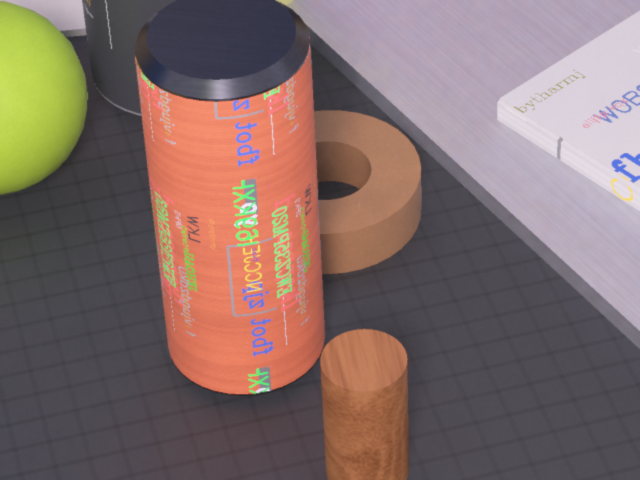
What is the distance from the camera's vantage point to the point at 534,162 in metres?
0.840

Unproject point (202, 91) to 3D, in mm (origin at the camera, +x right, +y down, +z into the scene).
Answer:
(-34, -44, 680)

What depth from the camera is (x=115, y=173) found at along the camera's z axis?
85.7 centimetres

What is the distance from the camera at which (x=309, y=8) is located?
913mm

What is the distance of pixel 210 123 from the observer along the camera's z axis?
686mm

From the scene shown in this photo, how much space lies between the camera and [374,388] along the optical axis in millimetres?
701

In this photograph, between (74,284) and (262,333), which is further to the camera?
(74,284)

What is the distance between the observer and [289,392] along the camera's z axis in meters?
0.771

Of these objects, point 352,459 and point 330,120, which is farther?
point 330,120

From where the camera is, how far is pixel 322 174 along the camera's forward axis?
33.33 inches

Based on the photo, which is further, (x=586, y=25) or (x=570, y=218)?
(x=586, y=25)

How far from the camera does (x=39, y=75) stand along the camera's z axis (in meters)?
0.812

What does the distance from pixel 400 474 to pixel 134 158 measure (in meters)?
0.191

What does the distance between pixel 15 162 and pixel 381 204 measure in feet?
0.425

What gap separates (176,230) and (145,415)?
0.246 feet

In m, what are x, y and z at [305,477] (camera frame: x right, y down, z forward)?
(-0.005, 0.076, 0.743)

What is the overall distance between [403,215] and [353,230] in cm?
2.2

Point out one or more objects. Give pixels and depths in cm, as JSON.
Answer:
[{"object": "cylinder", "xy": [365, 407], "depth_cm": 70.5}]
